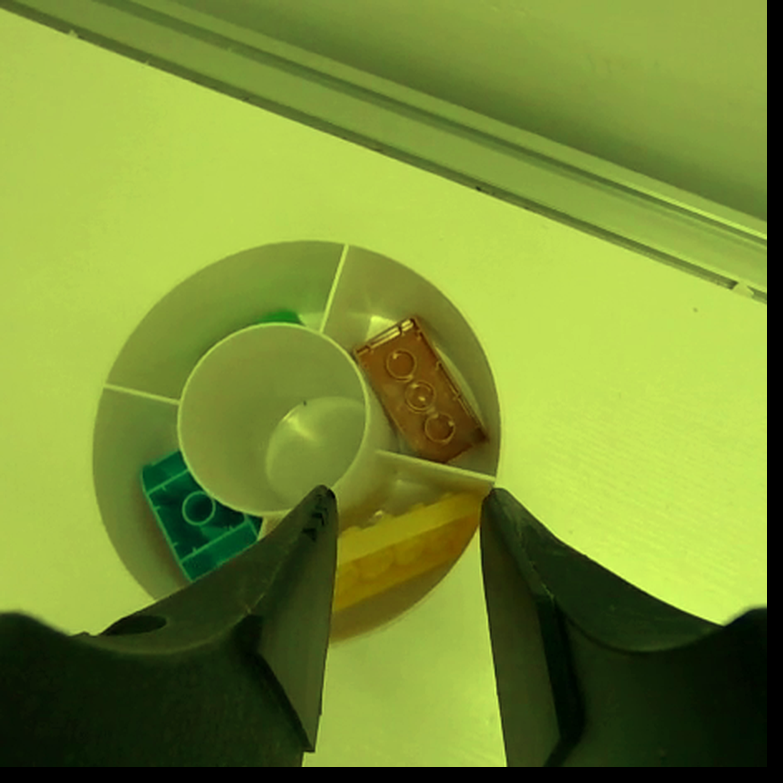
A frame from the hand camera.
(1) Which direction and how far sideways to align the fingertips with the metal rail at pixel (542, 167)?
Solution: Right 7.6 cm
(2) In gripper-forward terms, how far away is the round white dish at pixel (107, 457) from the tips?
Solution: Approximately 6.3 cm
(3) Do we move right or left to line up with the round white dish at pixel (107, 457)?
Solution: Left
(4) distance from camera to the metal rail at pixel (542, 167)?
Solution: Approximately 37.2 cm
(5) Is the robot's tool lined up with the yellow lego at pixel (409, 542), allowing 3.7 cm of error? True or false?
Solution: False
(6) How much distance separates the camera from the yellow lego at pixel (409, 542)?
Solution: Approximately 23.8 cm
